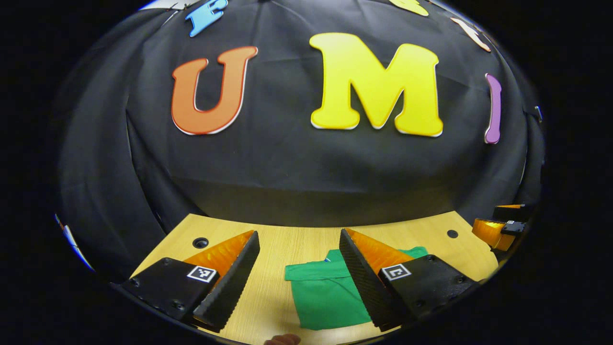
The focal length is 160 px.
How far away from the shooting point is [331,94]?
0.302 m

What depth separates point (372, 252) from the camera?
9.2 centimetres

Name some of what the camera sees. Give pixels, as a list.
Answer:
- table (282, 239)
- shirt (323, 294)

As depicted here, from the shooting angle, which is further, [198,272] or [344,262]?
[344,262]

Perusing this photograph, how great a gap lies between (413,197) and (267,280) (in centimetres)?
51.7

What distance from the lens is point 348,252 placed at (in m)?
0.113

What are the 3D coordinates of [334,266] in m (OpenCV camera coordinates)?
(0.077, 0.269, 0.329)

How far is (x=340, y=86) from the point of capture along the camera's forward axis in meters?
0.291

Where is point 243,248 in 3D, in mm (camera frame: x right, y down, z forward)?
(-47, 65, 100)

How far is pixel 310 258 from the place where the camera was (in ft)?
1.217

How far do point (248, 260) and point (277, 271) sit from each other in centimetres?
31.2

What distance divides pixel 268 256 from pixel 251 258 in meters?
0.332

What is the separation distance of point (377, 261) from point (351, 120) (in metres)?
0.330

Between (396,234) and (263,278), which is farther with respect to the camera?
(396,234)

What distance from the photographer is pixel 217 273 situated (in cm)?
6.0

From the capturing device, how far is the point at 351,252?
104 mm

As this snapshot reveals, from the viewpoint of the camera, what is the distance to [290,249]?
0.403 m

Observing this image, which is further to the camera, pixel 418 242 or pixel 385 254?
pixel 418 242
